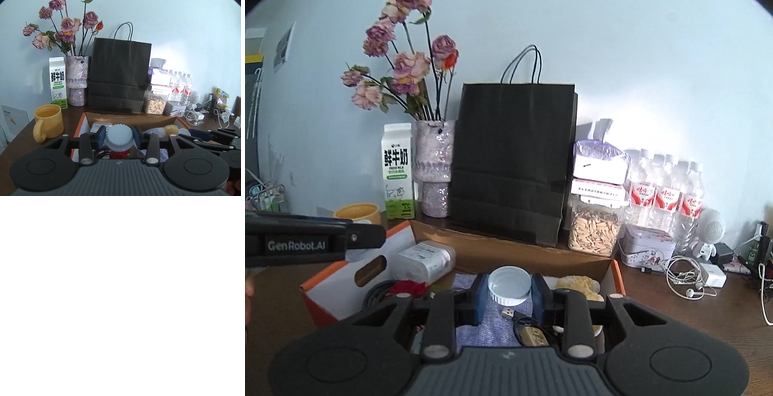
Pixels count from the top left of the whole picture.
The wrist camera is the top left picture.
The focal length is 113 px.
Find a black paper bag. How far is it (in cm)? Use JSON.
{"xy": [119, 75], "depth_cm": 48.3}
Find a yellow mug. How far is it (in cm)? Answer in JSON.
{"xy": [49, 120], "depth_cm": 27.1}
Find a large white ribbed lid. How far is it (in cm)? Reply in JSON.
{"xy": [119, 133], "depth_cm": 13.3}
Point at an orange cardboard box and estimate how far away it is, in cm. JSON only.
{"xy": [129, 117], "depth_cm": 35.2}
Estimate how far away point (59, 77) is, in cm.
42.0
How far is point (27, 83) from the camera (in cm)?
57.8
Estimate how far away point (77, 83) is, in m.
0.471
